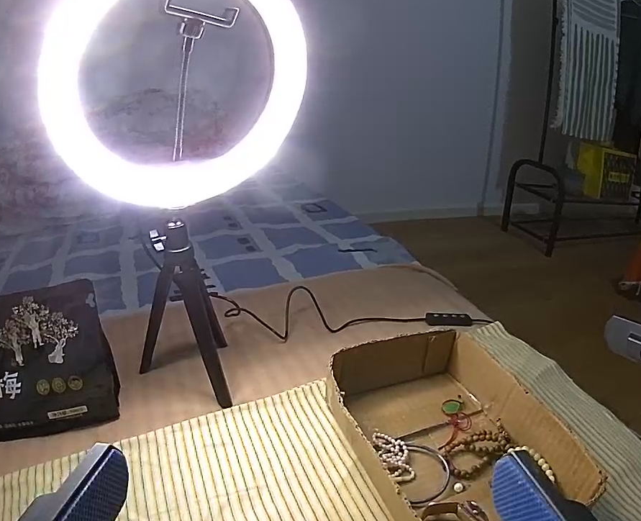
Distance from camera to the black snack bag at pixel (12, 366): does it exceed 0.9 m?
Nope.
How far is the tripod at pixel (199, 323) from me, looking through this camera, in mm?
457
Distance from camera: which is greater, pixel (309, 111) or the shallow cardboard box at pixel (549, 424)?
pixel (309, 111)
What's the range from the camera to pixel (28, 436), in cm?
38.1
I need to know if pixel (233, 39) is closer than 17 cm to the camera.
Nope.
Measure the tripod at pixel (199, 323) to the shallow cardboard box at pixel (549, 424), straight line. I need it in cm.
37.3
